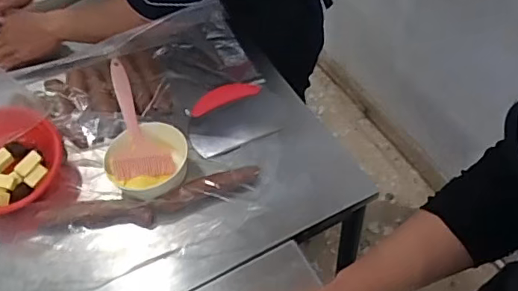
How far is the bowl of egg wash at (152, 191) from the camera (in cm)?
72.2
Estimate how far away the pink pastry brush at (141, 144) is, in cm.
74.9
